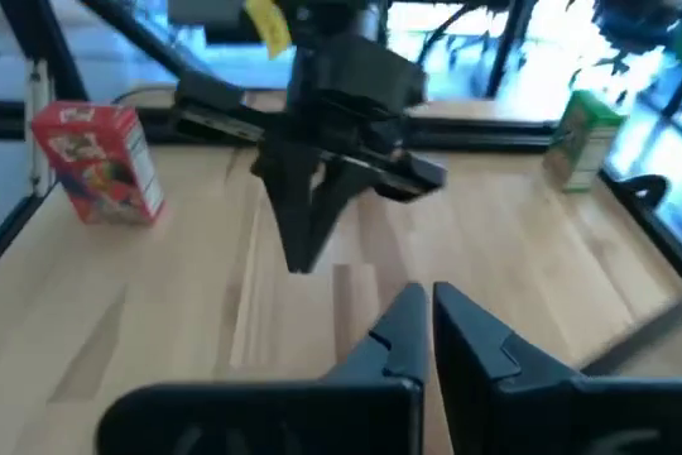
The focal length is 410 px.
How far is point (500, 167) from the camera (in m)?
0.618
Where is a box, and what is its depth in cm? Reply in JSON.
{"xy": [89, 137], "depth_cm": 36.9}
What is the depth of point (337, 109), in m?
0.252
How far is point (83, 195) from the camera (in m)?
0.410
